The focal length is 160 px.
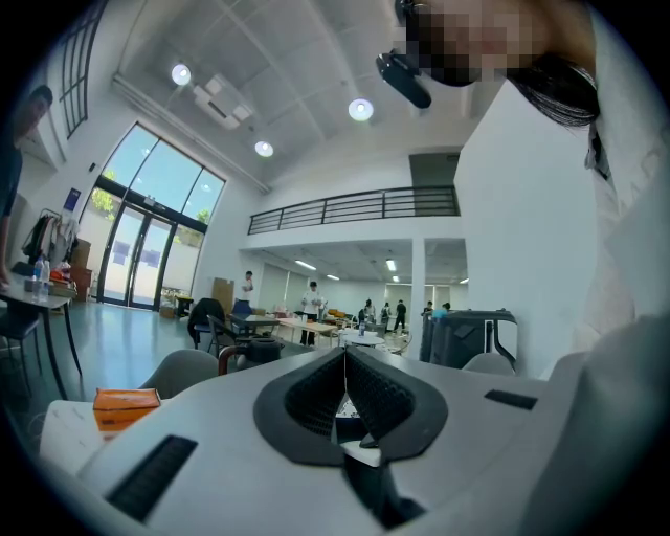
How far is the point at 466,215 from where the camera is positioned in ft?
7.68

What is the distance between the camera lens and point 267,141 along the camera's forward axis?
3.93 meters

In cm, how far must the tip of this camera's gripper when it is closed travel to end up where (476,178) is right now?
299.1

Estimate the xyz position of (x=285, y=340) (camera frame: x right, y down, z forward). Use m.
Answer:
(-1.333, 1.754, 3.500)

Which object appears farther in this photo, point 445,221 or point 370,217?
point 370,217

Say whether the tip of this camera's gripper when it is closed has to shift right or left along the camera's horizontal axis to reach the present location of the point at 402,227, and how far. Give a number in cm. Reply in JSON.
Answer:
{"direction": "right", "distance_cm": 121.7}

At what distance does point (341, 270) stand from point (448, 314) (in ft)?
15.16

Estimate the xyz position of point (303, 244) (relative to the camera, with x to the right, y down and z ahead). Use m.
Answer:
(-0.919, -0.576, 3.782)

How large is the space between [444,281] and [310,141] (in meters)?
6.29

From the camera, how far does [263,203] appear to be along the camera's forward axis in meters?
4.93

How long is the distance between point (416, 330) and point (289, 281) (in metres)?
5.01

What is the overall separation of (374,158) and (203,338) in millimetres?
5284

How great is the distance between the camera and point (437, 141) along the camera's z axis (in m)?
3.00

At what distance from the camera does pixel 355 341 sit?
1633 millimetres

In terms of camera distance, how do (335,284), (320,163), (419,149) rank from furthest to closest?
(335,284) > (320,163) > (419,149)

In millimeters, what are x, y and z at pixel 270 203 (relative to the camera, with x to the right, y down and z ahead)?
(-2322, -2138, 4787)

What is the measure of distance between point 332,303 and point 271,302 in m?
2.29

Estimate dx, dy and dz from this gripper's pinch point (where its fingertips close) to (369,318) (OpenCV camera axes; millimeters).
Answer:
(971, 1710, 5188)

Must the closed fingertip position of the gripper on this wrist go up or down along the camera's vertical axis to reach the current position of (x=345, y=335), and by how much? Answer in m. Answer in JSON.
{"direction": "down", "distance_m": 0.793}

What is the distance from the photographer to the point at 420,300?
8.724 ft

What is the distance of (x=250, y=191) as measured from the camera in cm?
481.9

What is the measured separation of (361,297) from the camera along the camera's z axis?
568.9 cm

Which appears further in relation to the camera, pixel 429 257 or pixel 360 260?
pixel 360 260

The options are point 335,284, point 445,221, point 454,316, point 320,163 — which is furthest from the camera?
point 335,284

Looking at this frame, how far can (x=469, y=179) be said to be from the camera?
6.639 ft

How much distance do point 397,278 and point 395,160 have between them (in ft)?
12.20

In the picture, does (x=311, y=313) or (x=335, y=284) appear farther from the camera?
(x=335, y=284)
